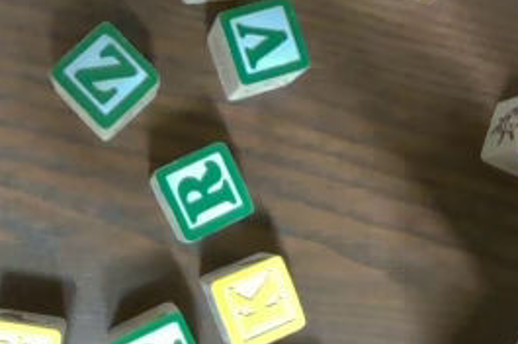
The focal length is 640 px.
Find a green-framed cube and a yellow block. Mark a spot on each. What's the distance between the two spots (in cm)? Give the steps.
Green-framed cube: pixel (106, 81), depth ~ 23.3 cm
Yellow block: pixel (16, 341), depth ~ 22.4 cm
Offset across the image ~ 9.8 cm
Depth offset = 23.3 - 22.4 = 0.9 cm
Straight-line distance = sqrt(offset across the image**2 + depth offset**2) = sqrt(9.8**2 + 0.9**2) = 9.8 cm
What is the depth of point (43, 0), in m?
0.258
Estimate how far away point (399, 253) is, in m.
0.289
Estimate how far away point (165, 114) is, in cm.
26.7
